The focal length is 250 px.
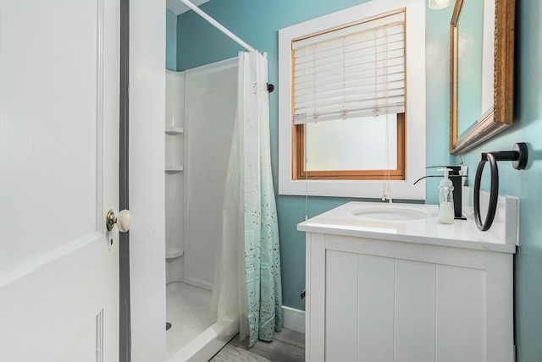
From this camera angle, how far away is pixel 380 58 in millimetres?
1417

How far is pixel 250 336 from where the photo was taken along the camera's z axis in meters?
1.42

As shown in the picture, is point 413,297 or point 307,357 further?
point 307,357

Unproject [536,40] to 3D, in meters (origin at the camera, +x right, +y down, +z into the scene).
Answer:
(0.48, -0.26, 0.46)

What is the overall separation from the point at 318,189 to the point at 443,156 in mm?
674

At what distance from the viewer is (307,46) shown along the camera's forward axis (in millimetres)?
1607

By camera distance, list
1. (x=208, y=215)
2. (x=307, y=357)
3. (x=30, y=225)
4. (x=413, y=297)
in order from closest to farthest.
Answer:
(x=30, y=225)
(x=413, y=297)
(x=307, y=357)
(x=208, y=215)

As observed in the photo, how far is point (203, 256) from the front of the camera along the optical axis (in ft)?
6.62

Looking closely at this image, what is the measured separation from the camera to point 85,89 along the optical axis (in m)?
0.49

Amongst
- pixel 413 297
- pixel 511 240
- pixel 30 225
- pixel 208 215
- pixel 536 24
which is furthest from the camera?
pixel 208 215

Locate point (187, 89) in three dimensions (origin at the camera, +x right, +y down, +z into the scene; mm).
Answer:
(-681, -751, 2082)

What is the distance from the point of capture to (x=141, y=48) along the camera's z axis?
33.2 inches

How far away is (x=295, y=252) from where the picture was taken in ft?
5.44

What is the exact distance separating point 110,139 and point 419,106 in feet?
4.58

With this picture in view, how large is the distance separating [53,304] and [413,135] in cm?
151

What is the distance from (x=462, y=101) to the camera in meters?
1.01

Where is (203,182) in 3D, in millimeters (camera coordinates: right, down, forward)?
(-539, 10, 2039)

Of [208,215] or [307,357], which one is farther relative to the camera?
[208,215]

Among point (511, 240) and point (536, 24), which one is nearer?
point (536, 24)

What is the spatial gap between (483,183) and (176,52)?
7.64ft

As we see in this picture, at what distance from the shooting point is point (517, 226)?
572mm

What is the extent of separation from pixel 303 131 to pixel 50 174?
1455 mm

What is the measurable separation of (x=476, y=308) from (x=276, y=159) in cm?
126
